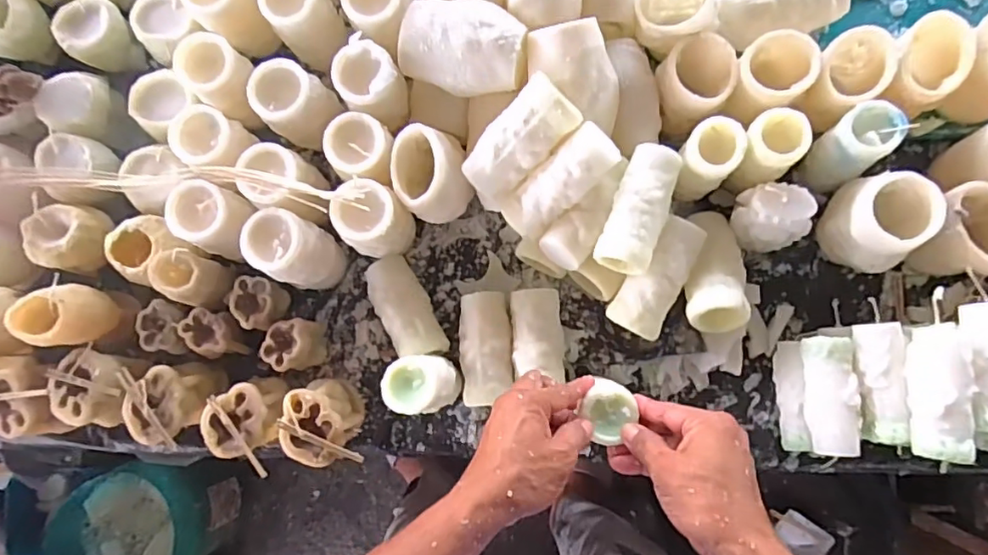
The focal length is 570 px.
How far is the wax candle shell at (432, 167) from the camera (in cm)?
55.8
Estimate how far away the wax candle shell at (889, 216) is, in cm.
51.9
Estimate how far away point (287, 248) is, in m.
0.541
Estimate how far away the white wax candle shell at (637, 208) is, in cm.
52.1
